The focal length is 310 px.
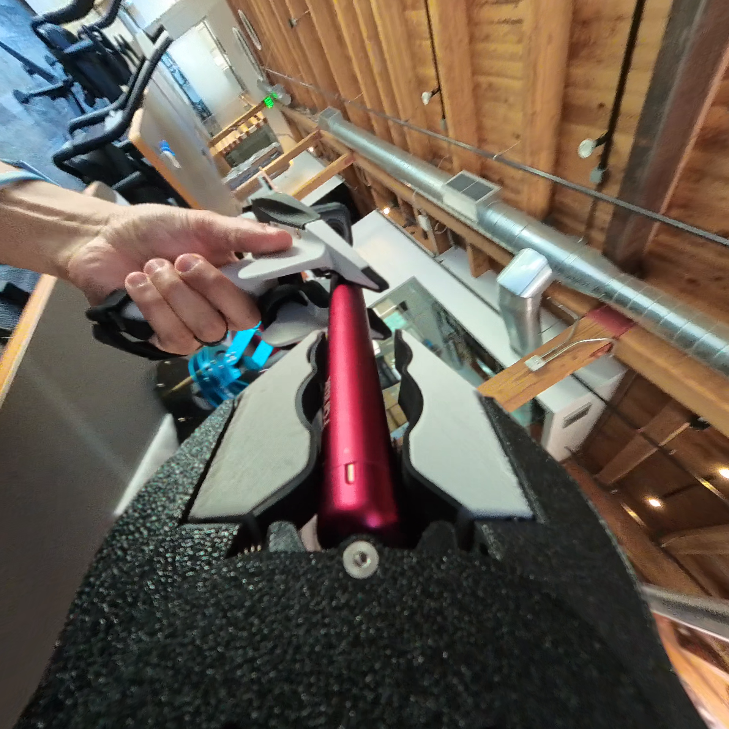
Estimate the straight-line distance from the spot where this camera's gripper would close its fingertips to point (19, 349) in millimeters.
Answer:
373

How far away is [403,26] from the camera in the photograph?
3638mm

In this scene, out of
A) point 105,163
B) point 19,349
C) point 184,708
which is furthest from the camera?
point 105,163

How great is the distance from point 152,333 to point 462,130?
460.2cm

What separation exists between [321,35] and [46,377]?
6.890 meters

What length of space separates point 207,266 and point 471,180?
13.849 feet

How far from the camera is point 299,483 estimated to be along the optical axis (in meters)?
0.068

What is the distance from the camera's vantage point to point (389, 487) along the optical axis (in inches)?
3.22

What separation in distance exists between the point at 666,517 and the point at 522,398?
443.4cm

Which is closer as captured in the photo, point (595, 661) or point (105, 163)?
point (595, 661)

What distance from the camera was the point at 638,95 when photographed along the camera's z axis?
2.146 meters

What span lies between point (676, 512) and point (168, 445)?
6773 millimetres

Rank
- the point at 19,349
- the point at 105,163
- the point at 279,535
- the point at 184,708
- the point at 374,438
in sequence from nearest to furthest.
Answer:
the point at 184,708 < the point at 279,535 < the point at 374,438 < the point at 19,349 < the point at 105,163

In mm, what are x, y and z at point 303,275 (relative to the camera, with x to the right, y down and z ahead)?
(-69, -100, 347)

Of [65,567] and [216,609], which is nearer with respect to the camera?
[216,609]

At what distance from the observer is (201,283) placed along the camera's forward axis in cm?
17.9

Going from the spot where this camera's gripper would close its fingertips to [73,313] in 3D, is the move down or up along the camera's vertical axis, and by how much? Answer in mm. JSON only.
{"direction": "up", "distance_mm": 48}

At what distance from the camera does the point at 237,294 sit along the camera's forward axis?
0.191 meters

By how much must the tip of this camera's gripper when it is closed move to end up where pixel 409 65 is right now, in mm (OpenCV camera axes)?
(583, -3816, 3772)

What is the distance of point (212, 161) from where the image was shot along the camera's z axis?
2.302 meters

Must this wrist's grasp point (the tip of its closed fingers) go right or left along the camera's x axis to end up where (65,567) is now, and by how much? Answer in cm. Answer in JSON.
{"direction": "left", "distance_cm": 22.7}

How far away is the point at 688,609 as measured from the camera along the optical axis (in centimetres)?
401.5

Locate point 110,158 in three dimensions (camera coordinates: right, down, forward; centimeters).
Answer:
(-111.1, -90.0, 133.8)

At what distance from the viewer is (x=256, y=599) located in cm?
4.7

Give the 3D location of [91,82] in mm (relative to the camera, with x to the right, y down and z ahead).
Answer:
(-1797, -1857, 2014)

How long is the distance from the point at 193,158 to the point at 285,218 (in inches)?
71.53
